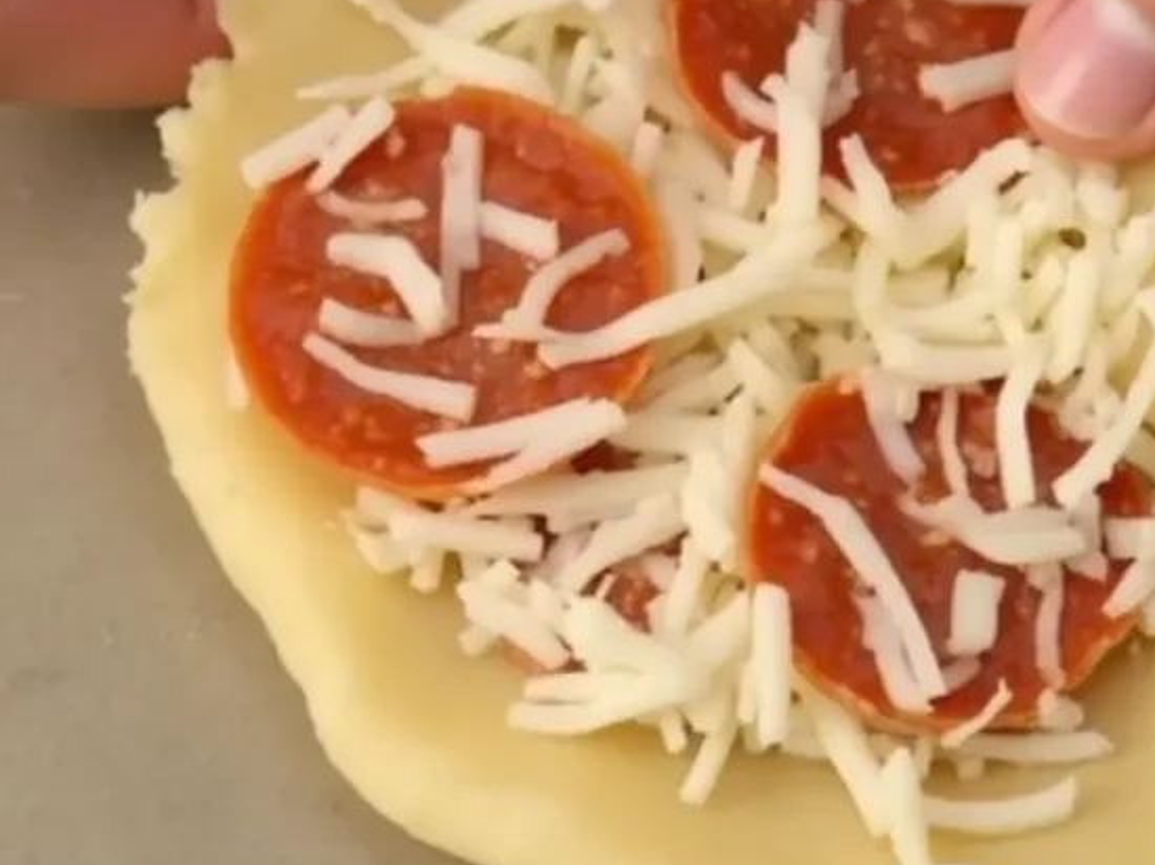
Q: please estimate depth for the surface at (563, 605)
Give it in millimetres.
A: Approx. 325 millimeters.
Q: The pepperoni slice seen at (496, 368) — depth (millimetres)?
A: Approx. 329 millimeters.
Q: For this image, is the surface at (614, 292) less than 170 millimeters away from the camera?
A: No.
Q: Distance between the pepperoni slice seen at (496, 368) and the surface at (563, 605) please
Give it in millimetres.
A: Approx. 23 millimeters.
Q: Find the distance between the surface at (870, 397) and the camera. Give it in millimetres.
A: Approx. 328 millimeters.
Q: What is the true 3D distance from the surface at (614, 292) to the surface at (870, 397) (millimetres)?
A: Approx. 26 millimeters.
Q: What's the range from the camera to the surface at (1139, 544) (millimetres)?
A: Approx. 329 millimeters.
